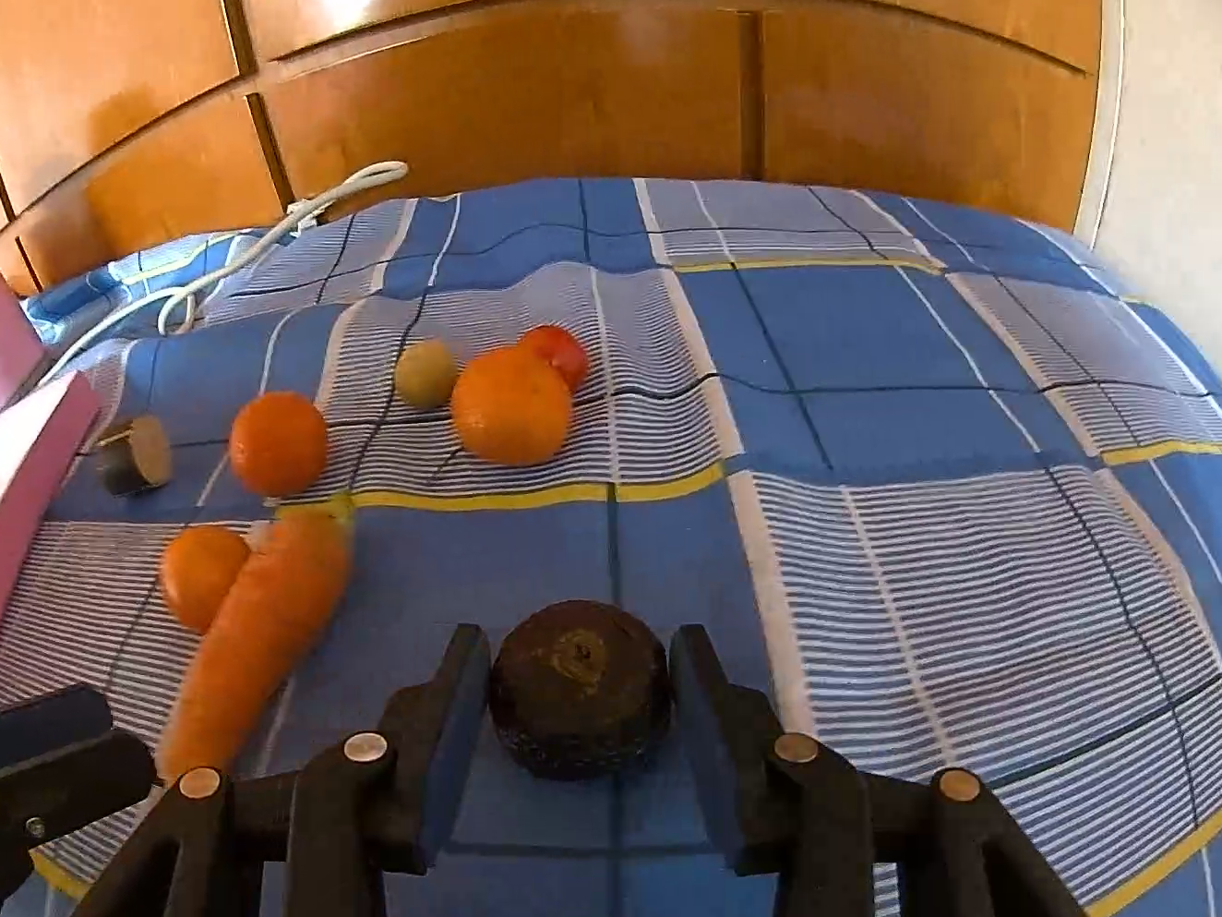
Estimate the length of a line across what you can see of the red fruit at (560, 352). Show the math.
Actual size ≈ 2.5 cm
Endpoints: (534, 329), (585, 374)
Size in pixels = sqrt((585 - 534)^2 + (374 - 329)^2) = 68 px
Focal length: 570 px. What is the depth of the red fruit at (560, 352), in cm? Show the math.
Depth = focal length * actual size / size in pixels = 570 * 2.5 / 68 = 21.0 cm
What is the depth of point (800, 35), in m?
0.304
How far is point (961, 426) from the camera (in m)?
0.183
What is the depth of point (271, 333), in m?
0.267
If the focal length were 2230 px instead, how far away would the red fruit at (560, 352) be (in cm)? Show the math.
Depth = focal length * actual size / size in pixels = 2230 * 2.5 / 68 = 82.0 cm
